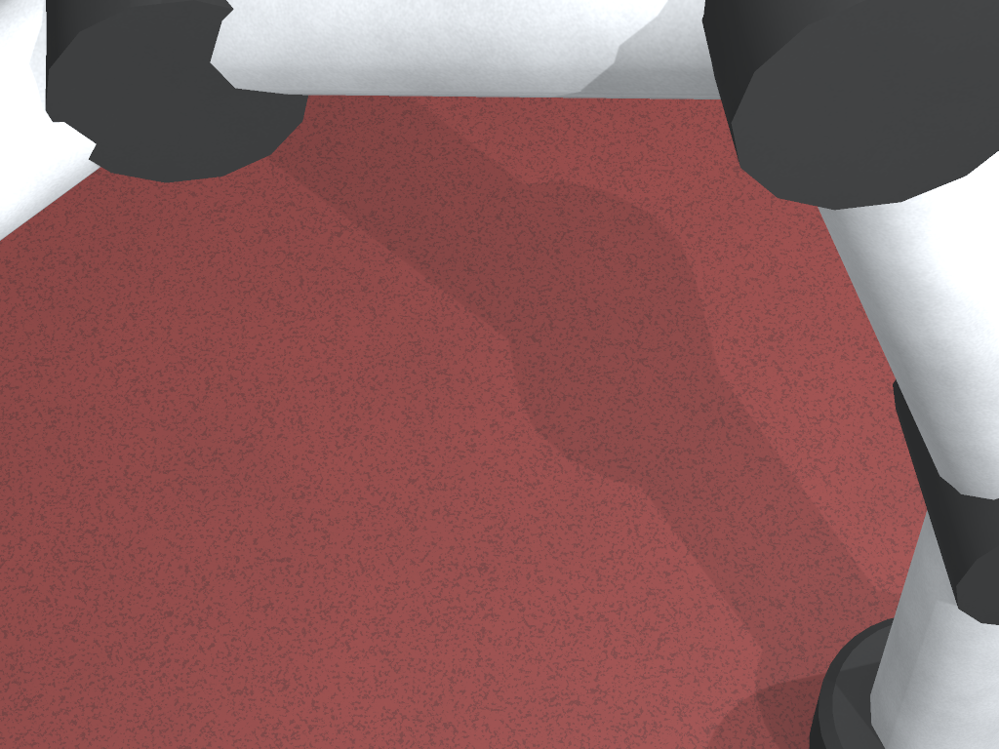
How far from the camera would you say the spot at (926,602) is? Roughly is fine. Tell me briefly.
Depth: 0.60 m.
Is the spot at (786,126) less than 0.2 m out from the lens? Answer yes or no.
no
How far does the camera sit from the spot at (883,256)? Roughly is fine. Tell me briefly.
0.44 m, roughly.
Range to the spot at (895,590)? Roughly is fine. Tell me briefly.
Somewhere near 0.74 m.
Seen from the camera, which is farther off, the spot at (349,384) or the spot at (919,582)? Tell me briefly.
Probably the spot at (349,384).
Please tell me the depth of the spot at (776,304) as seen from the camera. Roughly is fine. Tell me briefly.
Roughly 0.82 m.
